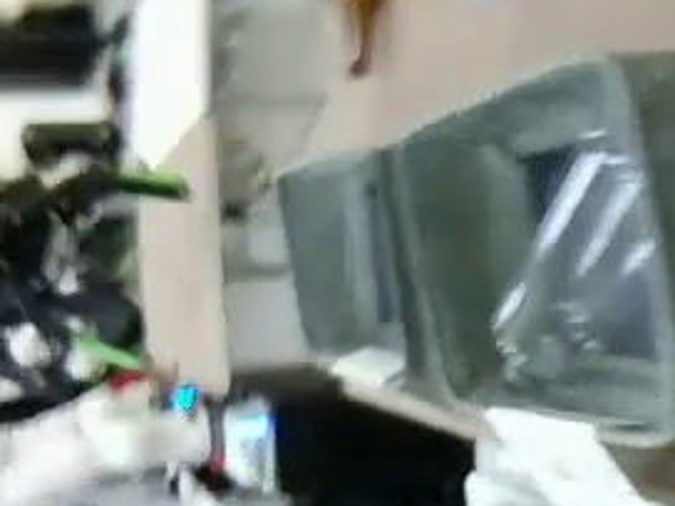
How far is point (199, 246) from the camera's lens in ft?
6.864

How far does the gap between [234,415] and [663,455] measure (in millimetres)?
1639

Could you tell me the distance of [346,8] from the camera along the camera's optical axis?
1022 millimetres

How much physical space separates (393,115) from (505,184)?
30.6 centimetres

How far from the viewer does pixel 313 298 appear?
103.5 cm

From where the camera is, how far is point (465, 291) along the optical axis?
0.711 meters

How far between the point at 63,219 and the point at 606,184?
37.3cm

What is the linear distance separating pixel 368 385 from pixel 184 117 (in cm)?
143.0

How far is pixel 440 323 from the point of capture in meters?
0.700

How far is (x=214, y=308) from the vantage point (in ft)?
6.528

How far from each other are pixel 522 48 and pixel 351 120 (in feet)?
1.341

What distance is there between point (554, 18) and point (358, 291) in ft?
1.487

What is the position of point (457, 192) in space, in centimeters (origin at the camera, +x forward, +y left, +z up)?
(71.8, -9.5, 4.9)

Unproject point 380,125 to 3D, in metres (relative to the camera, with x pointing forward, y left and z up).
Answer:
(1.034, -0.047, 0.147)

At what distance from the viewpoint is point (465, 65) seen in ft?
2.748

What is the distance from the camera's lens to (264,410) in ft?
6.933

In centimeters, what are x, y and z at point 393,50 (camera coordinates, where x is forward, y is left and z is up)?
(99.1, -5.7, 22.5)

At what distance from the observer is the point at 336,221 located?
1.054 m
